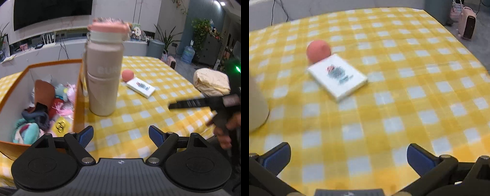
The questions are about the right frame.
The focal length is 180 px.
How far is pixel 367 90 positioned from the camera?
304 mm

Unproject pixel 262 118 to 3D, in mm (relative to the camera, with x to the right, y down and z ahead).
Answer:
(-165, 31, 245)

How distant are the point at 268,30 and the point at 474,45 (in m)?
1.30

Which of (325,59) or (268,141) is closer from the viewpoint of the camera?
(268,141)

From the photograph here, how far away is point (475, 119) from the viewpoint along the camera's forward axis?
26.4cm

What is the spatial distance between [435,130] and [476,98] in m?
0.12

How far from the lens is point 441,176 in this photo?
0.07m

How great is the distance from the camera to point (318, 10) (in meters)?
1.26

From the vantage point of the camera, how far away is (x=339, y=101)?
287mm

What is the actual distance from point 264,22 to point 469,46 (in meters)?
1.59

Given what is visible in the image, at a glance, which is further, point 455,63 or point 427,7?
point 427,7

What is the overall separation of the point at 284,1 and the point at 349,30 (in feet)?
3.48

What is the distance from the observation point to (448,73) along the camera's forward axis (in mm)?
336

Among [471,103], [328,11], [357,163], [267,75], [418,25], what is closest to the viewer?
[357,163]

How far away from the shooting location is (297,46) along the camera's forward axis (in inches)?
15.85

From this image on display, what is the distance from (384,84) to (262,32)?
1.431 feet

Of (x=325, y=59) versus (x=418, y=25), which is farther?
(x=418, y=25)

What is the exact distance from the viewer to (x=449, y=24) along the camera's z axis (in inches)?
52.86

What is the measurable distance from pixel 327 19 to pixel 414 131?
41.6 centimetres

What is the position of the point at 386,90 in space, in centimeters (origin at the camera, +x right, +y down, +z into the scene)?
(2.8, -1.3, 30.5)

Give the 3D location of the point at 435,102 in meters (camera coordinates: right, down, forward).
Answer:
(0.110, 0.007, 0.288)

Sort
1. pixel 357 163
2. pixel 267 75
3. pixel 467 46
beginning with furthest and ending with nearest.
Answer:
pixel 467 46 > pixel 267 75 > pixel 357 163

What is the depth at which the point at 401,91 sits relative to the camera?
11.92 inches
